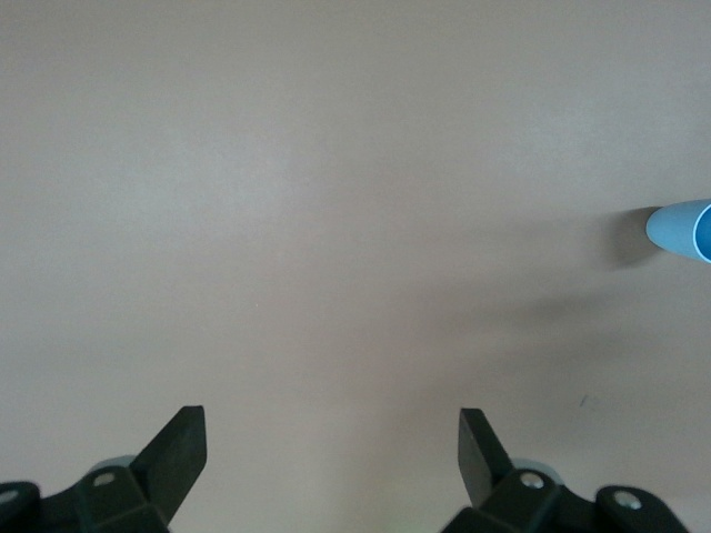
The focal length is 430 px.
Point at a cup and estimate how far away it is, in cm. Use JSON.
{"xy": [682, 230], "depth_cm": 50.1}
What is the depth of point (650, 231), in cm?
57.7
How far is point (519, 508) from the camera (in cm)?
9.5
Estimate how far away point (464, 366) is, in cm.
62.4
